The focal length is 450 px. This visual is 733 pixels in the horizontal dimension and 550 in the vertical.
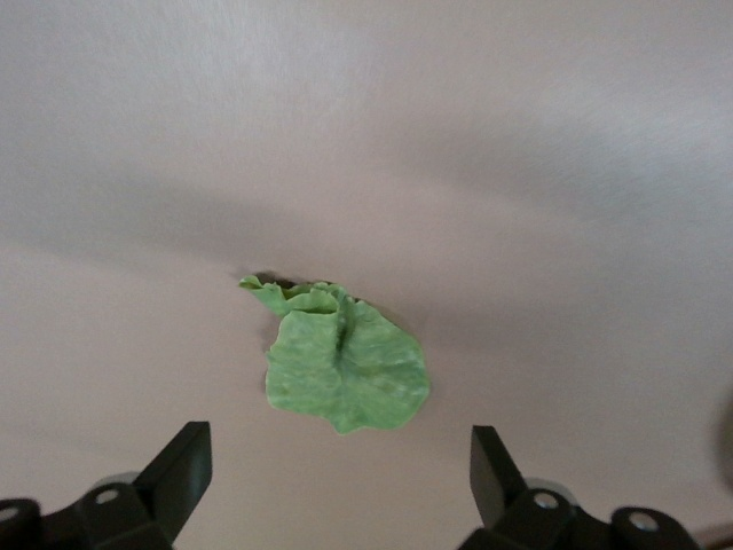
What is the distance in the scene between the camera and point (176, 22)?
0.779 ft

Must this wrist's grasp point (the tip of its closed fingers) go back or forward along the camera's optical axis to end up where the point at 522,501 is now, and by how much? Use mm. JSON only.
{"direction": "back", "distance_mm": 59}

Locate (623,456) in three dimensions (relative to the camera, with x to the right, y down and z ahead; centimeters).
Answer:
(19.2, 13.4, 33.4)

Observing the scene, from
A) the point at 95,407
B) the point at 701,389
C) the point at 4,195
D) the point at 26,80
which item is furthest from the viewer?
the point at 95,407

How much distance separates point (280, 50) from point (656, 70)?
0.204 meters

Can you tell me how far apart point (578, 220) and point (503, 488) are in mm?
201

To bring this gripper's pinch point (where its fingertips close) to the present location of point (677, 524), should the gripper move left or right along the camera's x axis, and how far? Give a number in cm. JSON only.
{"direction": "right", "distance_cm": 7.8}

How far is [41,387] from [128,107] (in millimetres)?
226

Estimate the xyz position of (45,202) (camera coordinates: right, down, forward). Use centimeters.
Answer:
(-20.6, -4.9, 27.9)

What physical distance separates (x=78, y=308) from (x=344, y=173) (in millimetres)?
209

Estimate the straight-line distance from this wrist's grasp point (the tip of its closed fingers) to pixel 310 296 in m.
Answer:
0.134

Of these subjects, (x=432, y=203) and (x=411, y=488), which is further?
(x=411, y=488)

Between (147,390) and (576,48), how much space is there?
35.8 centimetres

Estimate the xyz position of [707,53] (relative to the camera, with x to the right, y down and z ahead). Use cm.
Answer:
(17.8, -11.9, 23.3)

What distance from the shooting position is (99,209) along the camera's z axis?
279 mm

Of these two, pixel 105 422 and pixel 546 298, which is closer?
pixel 546 298

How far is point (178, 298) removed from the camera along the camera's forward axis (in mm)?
300

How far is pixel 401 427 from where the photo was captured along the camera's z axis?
0.334 meters

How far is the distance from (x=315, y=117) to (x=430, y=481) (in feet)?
0.930

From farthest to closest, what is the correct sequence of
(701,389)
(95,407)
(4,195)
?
1. (95,407)
2. (701,389)
3. (4,195)

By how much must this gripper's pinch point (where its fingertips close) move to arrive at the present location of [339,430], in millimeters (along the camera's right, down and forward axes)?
(-12, 50, 166)

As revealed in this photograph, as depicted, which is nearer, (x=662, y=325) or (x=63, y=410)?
(x=662, y=325)

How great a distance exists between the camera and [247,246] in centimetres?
28.4

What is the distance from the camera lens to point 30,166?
0.271 m

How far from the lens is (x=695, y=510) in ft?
1.151

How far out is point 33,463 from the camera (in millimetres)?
363

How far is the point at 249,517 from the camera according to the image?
0.376 meters
